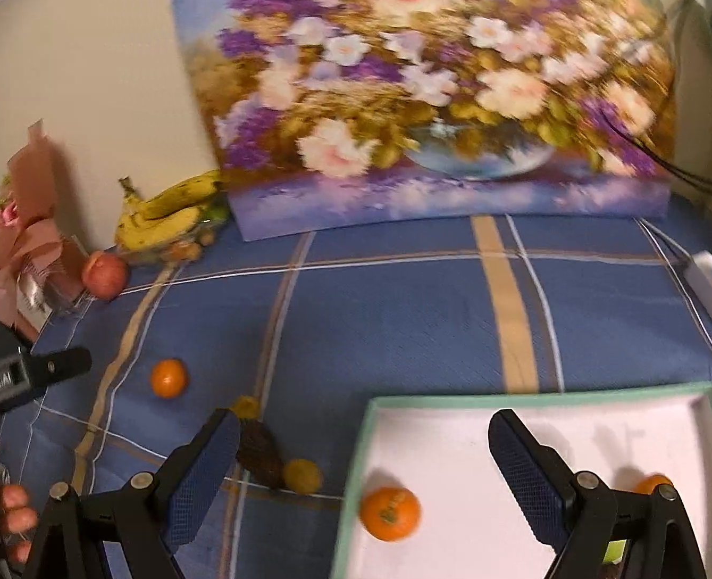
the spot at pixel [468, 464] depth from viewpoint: 18.1cm
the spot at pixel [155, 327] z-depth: 34.8cm
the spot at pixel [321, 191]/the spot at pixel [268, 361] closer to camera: the spot at pixel [268, 361]
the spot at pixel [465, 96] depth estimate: 28.0cm
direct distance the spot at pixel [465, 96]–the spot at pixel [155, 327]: 43.8cm
